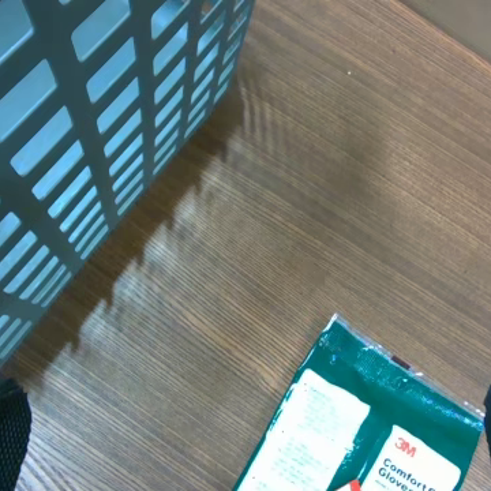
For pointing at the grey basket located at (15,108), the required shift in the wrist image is up.
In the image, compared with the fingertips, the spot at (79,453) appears lower.
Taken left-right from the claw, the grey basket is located 71 mm left.
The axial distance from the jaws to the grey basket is 61 mm.
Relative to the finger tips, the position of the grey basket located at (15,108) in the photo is higher.
